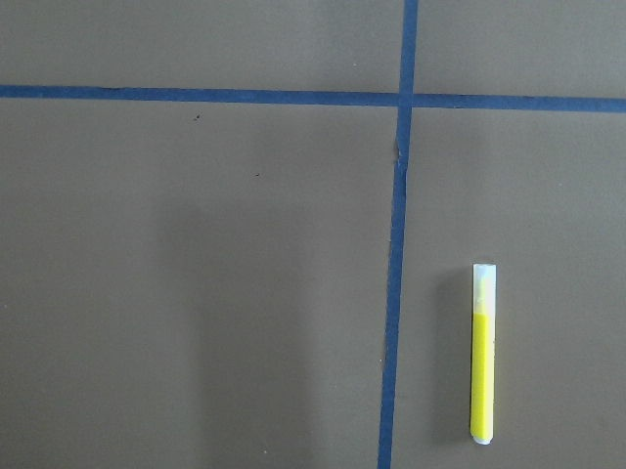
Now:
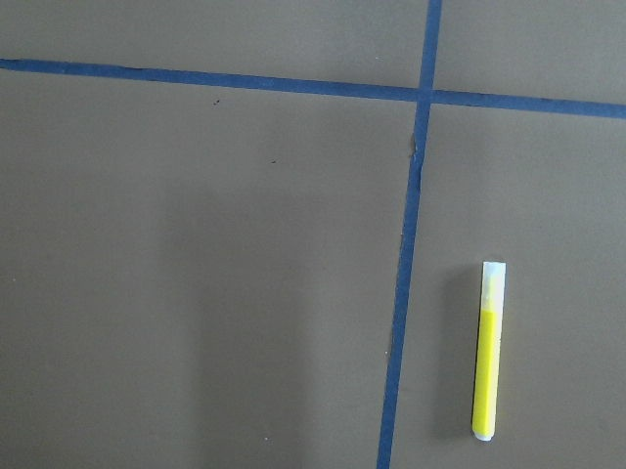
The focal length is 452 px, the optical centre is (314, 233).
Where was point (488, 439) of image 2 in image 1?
[487, 442]
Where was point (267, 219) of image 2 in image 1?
[254, 233]
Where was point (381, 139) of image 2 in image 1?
[364, 146]
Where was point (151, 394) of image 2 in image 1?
[148, 413]
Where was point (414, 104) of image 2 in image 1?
[395, 109]
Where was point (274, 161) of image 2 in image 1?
[257, 174]
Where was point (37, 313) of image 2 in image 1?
[30, 338]
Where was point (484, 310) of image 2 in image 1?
[477, 313]
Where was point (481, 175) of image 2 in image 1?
[467, 177]
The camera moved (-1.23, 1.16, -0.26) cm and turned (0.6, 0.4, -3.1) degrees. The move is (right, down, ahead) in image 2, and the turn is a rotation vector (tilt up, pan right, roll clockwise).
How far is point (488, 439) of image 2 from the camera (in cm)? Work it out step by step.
Match in image 1: (487, 442)
Lens distortion: small
Corrected for the turn = (487, 442) rotated by (-0.6, -0.4, 3.1) degrees = (473, 456)
Shift in y = 456 - 439 = 17 px
Pixels from centre = 456 - 233 = 223 px
Depth = (focal length × move down - pixels from centre × move ahead) / shift = (452 × 1.16 - 223 × (-0.26)) / 17 = (524.32 - (-57.98)) / 17 = 582.3 / 17 = 34.3 cm
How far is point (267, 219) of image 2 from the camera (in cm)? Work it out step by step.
Match in image 1: (254, 233)
Lens distortion: small
Corrected for the turn = (254, 233) rotated by (-0.6, -0.4, 3.1) degrees = (251, 234)
Shift in x = 251 - 267 = -16 px
Pixels from centre = 251 - 314 = -63 px
Depth = (focal length × move right - pixels from centre × move ahead) / shift = (452 × (-1.23) - (-63) × (-0.26)) / (-16) = (-555.96 - 16.38) / (-16) = -572.34 / (-16) = 35.8 cm
